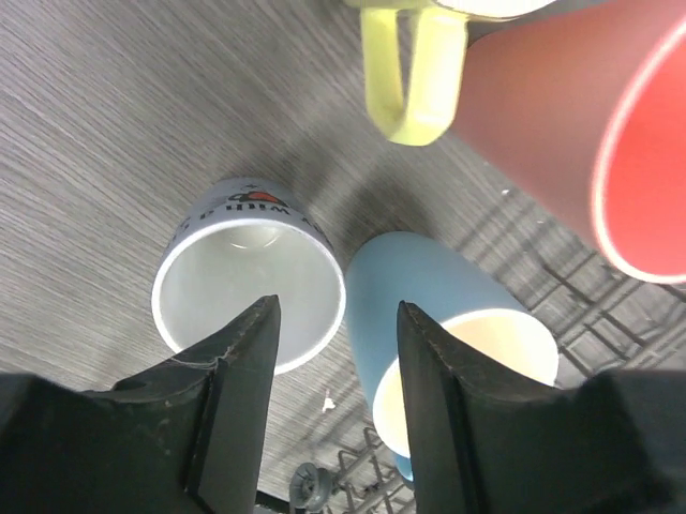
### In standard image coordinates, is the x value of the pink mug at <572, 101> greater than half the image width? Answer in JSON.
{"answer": "yes"}

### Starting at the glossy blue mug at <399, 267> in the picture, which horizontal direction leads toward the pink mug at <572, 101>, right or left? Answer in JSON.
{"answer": "right"}

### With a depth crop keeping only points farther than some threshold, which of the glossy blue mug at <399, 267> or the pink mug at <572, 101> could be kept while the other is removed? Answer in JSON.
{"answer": "the glossy blue mug"}

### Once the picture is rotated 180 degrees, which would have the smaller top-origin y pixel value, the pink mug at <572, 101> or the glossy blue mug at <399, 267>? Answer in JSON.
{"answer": "the glossy blue mug"}

